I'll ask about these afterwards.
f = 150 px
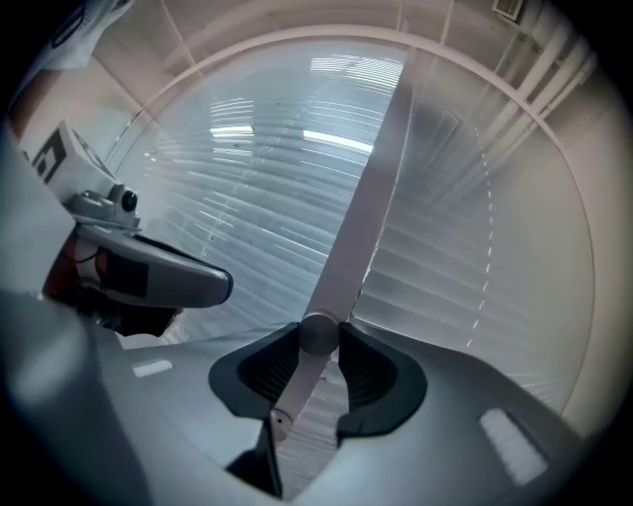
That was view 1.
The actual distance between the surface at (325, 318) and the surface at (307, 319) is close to 14mm.
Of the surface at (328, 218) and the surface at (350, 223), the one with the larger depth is the surface at (328, 218).
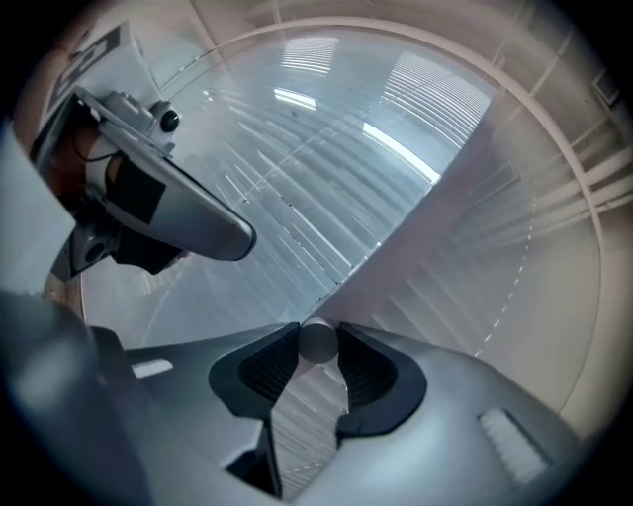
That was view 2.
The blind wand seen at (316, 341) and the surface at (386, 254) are 92mm apart.
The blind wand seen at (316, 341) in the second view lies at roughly 104mm from the camera.
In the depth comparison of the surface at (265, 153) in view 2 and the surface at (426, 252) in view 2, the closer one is the surface at (426, 252) in view 2.
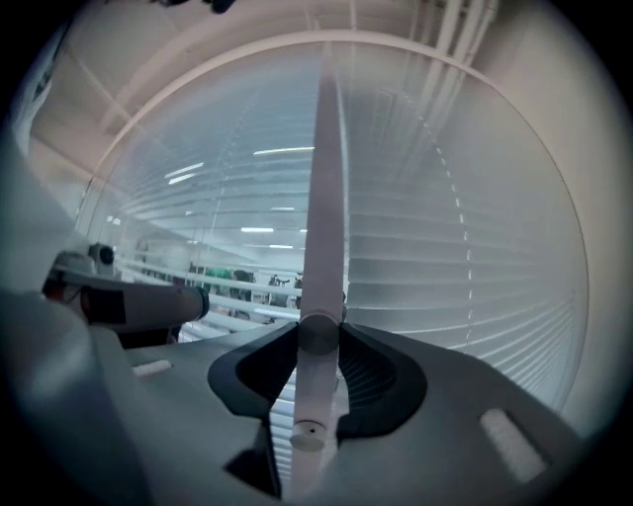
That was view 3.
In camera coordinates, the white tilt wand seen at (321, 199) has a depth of 122mm.
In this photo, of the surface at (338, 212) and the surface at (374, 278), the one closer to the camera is the surface at (338, 212).
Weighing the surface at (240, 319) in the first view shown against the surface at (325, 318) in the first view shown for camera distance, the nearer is the surface at (325, 318) in the first view shown.
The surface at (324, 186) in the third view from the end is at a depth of 171mm.
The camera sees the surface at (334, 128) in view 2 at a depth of 183mm.
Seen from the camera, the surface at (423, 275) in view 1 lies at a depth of 137mm.
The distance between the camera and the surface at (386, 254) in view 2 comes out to 124mm.
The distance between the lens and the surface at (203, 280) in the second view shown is 169mm.
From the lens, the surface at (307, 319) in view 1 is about 102mm away.
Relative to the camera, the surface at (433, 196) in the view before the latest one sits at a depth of 123mm.
